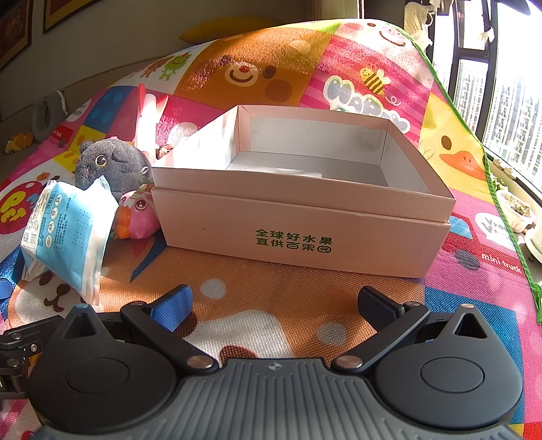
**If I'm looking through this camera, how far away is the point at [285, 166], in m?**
0.297 metres

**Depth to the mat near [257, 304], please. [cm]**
15.0 centimetres

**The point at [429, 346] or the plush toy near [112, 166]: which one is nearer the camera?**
The point at [429, 346]

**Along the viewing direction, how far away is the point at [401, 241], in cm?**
14.5 centimetres

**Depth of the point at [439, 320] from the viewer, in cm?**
7.4 centimetres

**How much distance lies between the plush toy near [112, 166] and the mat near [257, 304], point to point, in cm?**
16.2 centimetres

